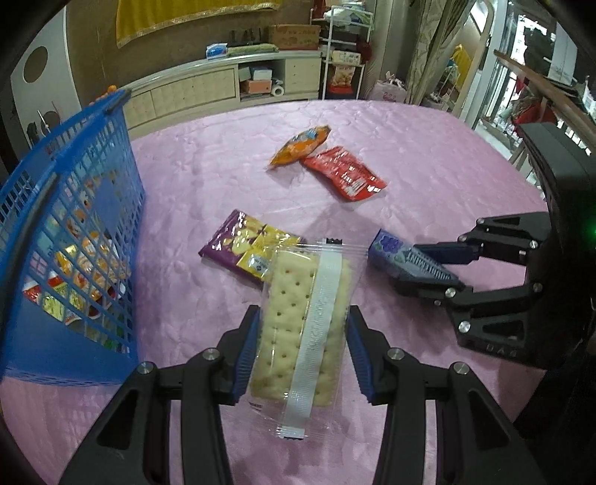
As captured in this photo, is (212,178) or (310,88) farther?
(310,88)

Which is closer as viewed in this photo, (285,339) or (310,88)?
(285,339)

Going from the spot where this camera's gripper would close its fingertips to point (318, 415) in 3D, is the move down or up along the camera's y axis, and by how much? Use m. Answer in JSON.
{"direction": "down", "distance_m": 0.067}

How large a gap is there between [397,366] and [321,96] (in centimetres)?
180.6

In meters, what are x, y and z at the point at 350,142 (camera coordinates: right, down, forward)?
(0.069, -0.153, 0.292)

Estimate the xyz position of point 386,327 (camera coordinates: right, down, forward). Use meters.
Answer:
(0.061, 0.055, 0.150)

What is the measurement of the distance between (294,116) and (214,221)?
0.25 m

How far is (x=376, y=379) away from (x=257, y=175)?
0.739 ft

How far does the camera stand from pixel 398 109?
41.7 centimetres

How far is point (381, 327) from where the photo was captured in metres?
0.15

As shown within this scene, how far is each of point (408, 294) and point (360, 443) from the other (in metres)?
0.11

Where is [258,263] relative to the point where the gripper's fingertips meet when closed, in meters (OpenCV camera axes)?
(-0.032, -0.025, 0.037)

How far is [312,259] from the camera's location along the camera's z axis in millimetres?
117

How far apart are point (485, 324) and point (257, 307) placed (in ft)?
0.40

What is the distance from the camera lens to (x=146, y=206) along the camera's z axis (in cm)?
20.7

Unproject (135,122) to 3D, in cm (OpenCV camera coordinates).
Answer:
(-106.2, -81.9, 99.2)

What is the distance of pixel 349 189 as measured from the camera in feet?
0.73

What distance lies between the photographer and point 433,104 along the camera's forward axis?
152.8 cm

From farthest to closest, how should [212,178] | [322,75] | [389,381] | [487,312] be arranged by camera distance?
[322,75]
[212,178]
[487,312]
[389,381]

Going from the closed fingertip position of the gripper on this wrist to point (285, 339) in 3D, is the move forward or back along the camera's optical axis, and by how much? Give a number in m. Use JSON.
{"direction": "back", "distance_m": 0.028}

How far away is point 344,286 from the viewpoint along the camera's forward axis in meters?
0.11

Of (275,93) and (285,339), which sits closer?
(285,339)

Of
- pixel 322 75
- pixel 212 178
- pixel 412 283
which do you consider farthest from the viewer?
pixel 322 75

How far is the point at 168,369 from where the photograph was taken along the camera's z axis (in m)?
0.07

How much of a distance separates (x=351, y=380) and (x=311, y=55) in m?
1.72

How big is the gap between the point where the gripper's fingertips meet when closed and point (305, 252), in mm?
35

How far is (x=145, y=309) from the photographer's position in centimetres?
14.4
